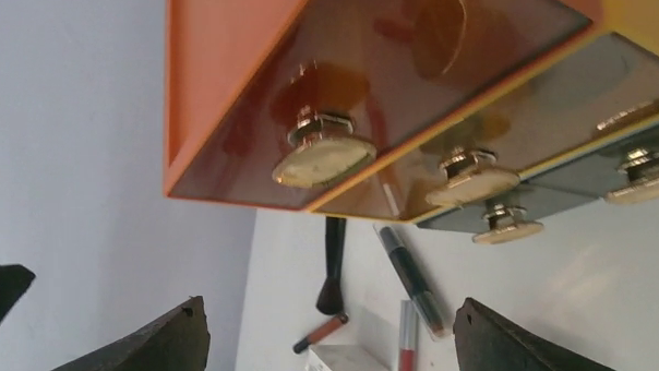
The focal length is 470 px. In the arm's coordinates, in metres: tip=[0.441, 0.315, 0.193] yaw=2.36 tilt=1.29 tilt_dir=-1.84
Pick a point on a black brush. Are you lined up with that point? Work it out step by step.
Black brush: pixel (331, 306)
Going straight down, the gripper lands at: (634, 302)
Offset right in the image ≈ -0.288 m
Offset up in the image ≈ -0.005 m
Image right, in the arm's axes = (cos(yaw), sin(yaw)) = (cos(2.36), sin(2.36)) = (-0.710, 0.704)
Image up, in the arm's axes = (-sin(yaw), cos(yaw)) = (-0.704, -0.710)
Move = offset right × image right + offset up × image up = -0.288 × (-0.710, 0.704) + (-0.005) × (-0.704, -0.710) = (0.208, -0.199) m
New position = tip + move = (0.441, 0.315) + (0.208, -0.199) = (0.649, 0.116) m
Length of the move = √(0.208² + (-0.199)²) = 0.288 m
Lined up (within 0.02 m)? 0.288 ≥ 0.02, so no
